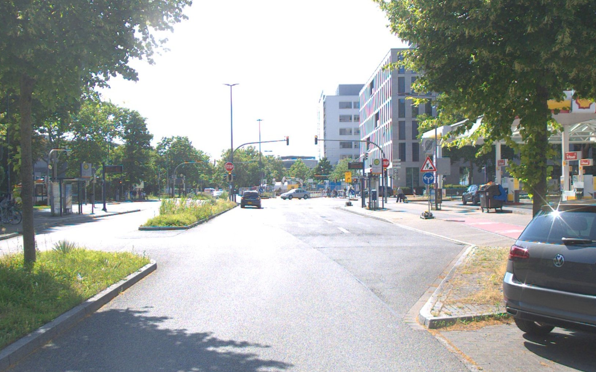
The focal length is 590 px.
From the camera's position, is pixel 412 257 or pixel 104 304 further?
pixel 412 257

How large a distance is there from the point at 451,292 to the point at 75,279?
17.6ft

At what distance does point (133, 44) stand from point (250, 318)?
422 cm

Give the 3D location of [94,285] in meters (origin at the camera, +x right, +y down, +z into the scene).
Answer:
(-2.88, 1.35, 8.36)

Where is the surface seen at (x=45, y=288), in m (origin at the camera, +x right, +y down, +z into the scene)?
(-3.28, 1.26, 7.65)

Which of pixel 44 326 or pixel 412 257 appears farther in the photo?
pixel 412 257

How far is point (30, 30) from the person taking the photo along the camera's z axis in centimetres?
734

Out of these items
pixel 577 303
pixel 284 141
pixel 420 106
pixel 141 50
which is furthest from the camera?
pixel 284 141

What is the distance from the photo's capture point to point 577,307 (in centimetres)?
541

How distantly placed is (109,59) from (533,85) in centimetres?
614

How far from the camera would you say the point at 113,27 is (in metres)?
8.23

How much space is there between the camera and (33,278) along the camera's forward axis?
7722mm

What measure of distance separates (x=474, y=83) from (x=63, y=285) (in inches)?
275

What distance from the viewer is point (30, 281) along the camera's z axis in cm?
755

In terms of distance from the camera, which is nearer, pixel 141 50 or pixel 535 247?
pixel 535 247

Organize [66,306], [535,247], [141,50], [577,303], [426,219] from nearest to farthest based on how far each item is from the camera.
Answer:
[577,303] < [535,247] < [66,306] < [141,50] < [426,219]

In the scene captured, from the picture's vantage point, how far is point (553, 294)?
18.5 ft

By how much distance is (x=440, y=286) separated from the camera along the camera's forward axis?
9347 millimetres

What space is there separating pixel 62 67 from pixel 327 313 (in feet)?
15.8

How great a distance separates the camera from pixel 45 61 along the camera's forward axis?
7.97 m

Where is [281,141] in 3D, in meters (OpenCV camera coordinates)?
(-1.71, -4.28, 59.74)

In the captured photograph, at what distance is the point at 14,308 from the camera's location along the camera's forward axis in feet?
21.5

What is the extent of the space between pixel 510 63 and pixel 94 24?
596 cm
